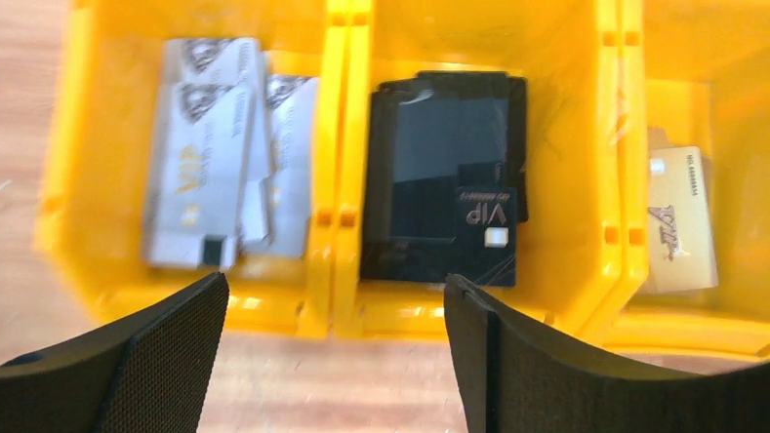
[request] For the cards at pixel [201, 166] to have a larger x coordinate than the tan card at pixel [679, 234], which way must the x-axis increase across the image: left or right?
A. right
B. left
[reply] B
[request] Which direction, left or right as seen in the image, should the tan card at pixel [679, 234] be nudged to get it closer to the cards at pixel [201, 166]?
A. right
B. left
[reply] B
